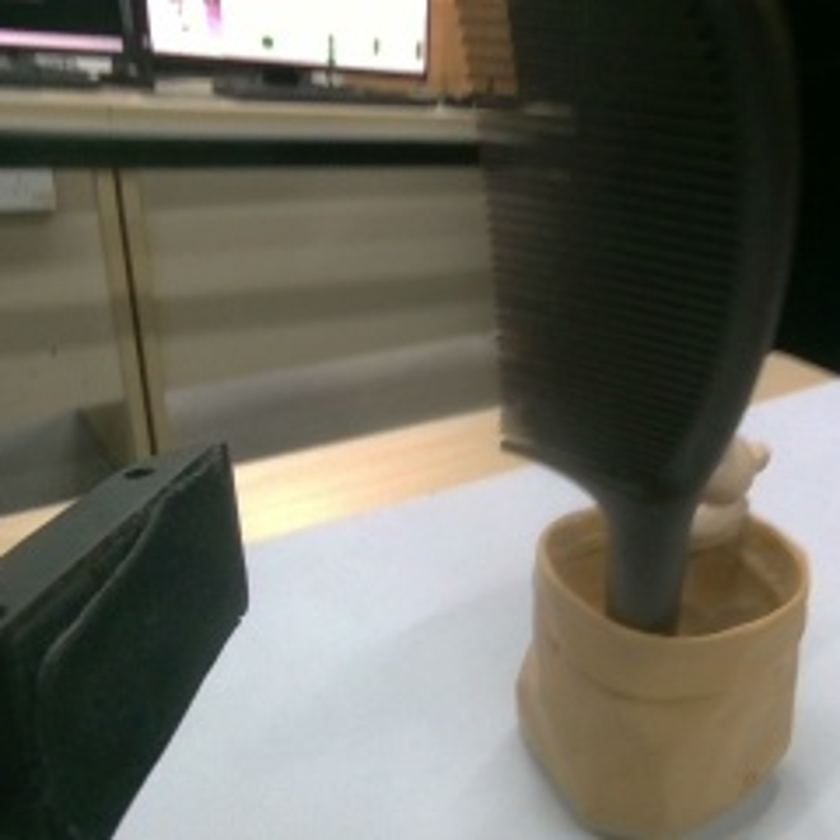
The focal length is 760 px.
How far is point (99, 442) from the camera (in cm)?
158.1
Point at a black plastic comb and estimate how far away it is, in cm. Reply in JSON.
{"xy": [638, 159], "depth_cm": 12.1}
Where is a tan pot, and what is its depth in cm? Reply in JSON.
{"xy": [656, 712], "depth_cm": 18.7}
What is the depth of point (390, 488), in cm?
40.6
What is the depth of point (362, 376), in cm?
185.9
